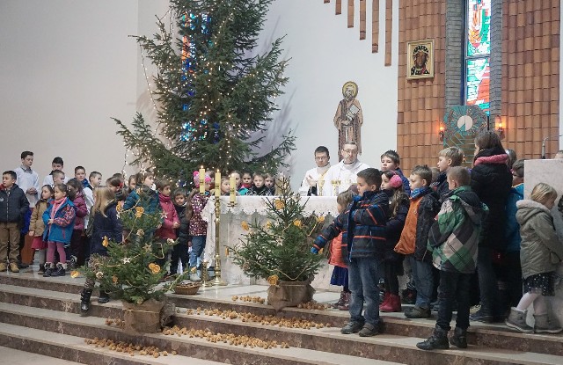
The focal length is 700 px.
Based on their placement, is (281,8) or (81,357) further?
(281,8)

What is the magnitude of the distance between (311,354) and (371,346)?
523 mm

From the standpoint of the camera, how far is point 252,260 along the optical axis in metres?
6.98

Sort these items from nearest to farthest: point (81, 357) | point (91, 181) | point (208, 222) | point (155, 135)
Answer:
1. point (81, 357)
2. point (208, 222)
3. point (91, 181)
4. point (155, 135)

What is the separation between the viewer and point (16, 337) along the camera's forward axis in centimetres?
745

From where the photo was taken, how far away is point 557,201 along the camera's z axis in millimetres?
5543

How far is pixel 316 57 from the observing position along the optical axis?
12.8 metres

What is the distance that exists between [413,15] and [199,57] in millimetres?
3729

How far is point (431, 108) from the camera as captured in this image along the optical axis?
11578 mm

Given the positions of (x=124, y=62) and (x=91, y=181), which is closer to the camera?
(x=91, y=181)

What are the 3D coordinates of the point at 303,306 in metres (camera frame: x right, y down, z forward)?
(0.21, 1.18, 6.69)

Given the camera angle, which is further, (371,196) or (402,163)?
(402,163)

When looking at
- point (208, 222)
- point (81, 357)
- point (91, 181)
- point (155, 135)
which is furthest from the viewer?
point (155, 135)

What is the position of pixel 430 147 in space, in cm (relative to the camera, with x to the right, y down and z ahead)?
(245, -58, 1152)

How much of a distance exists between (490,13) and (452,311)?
7194mm

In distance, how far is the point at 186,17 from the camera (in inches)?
495

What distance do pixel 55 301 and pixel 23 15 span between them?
303 inches

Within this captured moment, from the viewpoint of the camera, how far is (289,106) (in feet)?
43.3

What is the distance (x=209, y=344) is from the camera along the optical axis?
6367 mm

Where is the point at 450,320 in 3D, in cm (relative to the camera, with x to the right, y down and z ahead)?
(130, 106, 539)

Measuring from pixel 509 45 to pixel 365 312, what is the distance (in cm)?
664

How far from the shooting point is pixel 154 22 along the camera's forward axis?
44.2ft

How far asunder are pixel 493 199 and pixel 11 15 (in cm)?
1115
